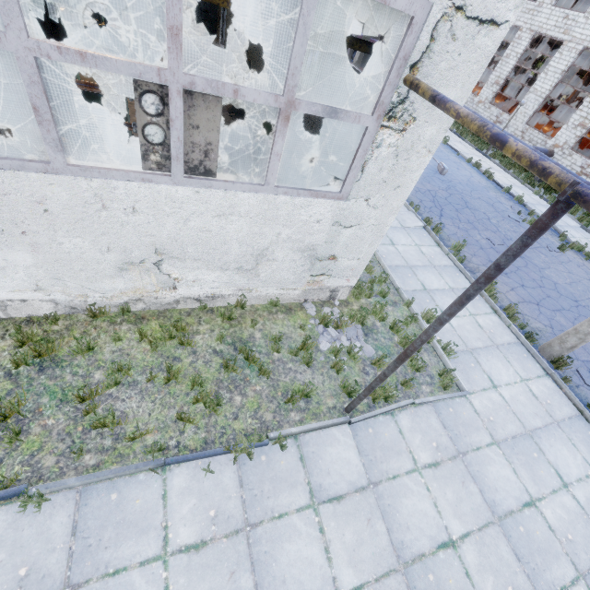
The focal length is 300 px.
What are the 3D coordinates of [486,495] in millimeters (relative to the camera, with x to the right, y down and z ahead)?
(3313, 3473, 5109)

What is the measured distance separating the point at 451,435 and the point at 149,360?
5.77 meters

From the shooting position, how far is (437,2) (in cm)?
326

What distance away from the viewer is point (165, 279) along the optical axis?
17.3ft

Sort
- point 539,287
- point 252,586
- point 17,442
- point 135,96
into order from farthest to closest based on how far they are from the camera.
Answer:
point 539,287
point 17,442
point 252,586
point 135,96

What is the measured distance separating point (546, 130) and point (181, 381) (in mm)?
35039

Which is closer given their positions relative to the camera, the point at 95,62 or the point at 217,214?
the point at 95,62

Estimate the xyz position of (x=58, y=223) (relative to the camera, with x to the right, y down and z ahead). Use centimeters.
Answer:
(-318, -96, 397)

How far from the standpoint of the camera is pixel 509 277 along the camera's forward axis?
1041cm

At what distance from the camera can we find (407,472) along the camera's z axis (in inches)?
197

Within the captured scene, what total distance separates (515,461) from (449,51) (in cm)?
697

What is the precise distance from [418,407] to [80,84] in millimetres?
7143

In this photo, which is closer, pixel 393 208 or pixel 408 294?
pixel 393 208

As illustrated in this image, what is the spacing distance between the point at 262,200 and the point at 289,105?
134cm

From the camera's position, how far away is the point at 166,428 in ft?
14.7

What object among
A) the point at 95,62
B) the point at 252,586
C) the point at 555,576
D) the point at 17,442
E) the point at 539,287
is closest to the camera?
the point at 95,62

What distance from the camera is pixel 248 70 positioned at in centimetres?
1421

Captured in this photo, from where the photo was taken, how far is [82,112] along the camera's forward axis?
8328 millimetres

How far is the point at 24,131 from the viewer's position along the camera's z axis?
466 centimetres

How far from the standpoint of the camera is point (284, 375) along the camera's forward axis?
559cm

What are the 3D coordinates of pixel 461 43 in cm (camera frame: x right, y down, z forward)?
(205, -310, 364)

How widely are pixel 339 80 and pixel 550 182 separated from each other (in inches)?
252

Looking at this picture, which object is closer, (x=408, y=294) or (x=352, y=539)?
(x=352, y=539)
